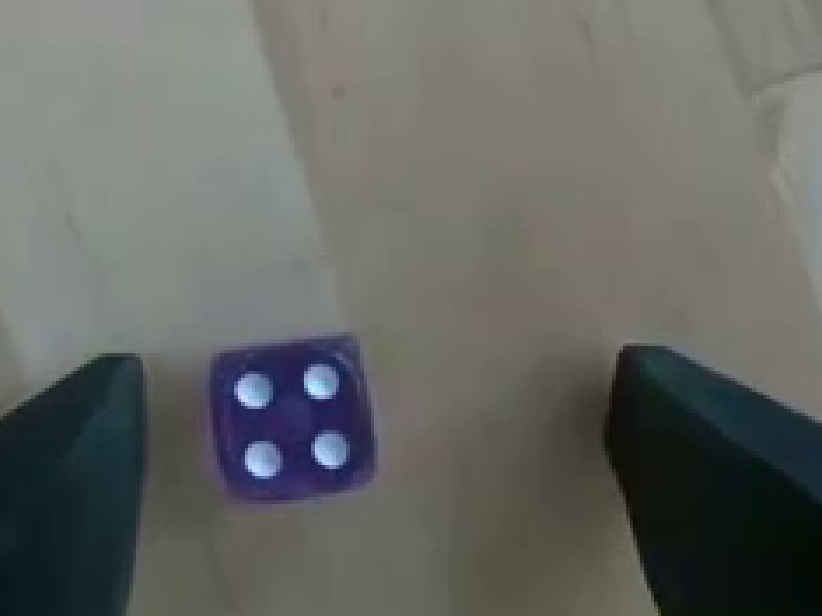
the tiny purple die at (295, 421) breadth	13 millimeters
